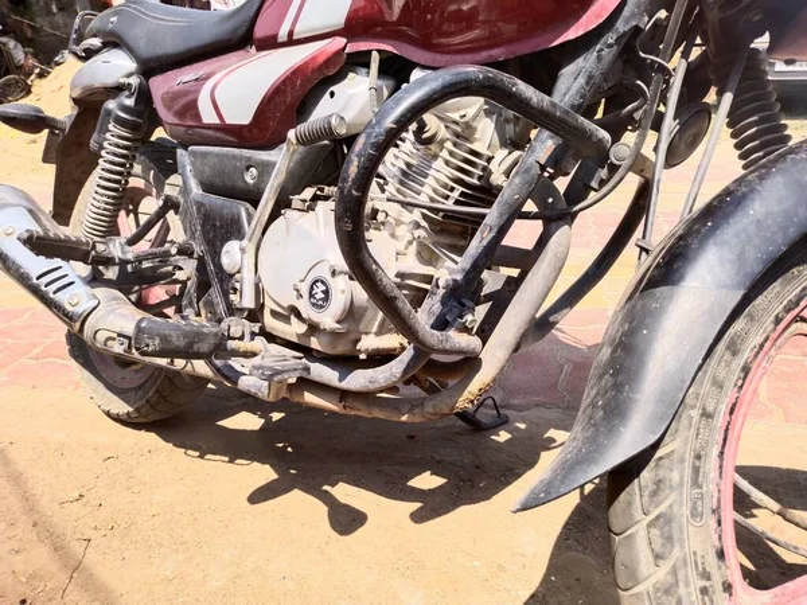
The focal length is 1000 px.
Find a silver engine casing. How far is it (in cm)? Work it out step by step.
Position in the image: (390, 227)
Opposite edges: (280, 335), (495, 106)
Size in the image = sqrt((495 - 280)^2 + (335 - 106)^2) = 314 px
Real size: about 44.8 cm
Depth = focal length * real size / size in the image = 1000 * 44.8 / 314 = 142.7 cm
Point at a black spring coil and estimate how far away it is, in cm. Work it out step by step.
Position in the image: (756, 113)
Opposite edges: (753, 49), (757, 163)
Size in the image = sqrt((757 - 753)^2 + (163 - 49)^2) = 114 px
Real size: about 17.5 cm
Depth = focal length * real size / size in the image = 1000 * 17.5 / 114 = 153.5 cm
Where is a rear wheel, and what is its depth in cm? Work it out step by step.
Position in the image: (113, 371)
Opposite edges: (132, 420), (145, 145)
Size in the image = sqrt((145 - 132)^2 + (420 - 145)^2) = 275 px
Real size: about 53.3 cm
Depth = focal length * real size / size in the image = 1000 * 53.3 / 275 = 193.8 cm
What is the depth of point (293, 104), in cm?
147.6
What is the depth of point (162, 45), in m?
1.69
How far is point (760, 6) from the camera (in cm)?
136.5
